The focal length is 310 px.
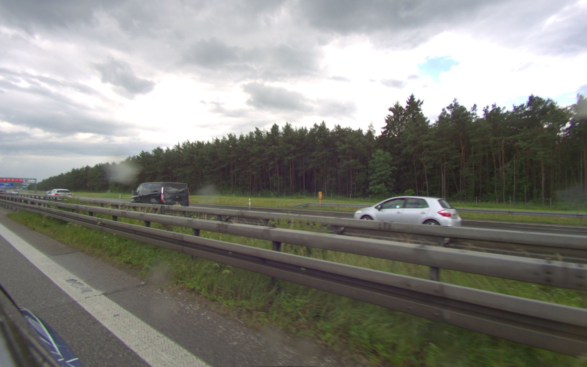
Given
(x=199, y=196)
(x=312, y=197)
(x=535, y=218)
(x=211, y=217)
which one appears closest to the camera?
(x=535, y=218)

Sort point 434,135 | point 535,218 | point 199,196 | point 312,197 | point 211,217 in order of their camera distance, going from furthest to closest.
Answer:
1. point 312,197
2. point 434,135
3. point 199,196
4. point 211,217
5. point 535,218

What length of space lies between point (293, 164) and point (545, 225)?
201 ft

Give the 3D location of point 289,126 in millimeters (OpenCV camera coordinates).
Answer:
(38, -11267, 62954)

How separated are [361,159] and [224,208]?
1989 inches

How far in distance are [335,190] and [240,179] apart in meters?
27.4

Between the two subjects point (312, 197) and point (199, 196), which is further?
point (312, 197)

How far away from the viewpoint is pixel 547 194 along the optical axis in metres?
41.8

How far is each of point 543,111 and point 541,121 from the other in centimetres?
207

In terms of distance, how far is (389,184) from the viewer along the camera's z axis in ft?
164

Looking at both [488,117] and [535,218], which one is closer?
[535,218]

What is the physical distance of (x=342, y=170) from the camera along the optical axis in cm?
5251

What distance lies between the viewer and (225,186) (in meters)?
78.9

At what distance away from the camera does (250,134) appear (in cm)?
7070

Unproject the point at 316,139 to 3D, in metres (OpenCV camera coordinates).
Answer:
(5.20, -7.73, 56.54)

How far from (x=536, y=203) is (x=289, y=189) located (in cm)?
4165

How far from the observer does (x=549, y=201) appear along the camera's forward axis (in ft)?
118

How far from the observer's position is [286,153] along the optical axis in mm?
59133

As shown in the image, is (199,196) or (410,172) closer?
(199,196)

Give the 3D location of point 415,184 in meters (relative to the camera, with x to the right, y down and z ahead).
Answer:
(22.66, 0.29, 54.88)

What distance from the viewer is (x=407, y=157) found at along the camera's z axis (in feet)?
177

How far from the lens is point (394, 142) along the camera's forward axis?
59.2m

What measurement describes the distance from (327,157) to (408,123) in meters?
16.6
